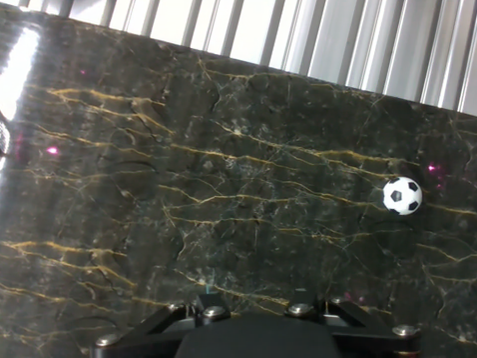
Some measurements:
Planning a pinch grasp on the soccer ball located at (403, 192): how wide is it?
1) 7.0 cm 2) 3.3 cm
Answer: 2
